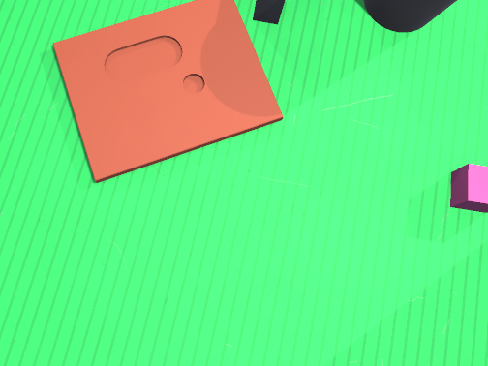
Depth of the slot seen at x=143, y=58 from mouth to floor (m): 0.003 metres
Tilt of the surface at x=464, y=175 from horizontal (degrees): 88 degrees
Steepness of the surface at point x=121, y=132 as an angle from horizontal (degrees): 0 degrees
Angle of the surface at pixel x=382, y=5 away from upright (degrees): 8 degrees
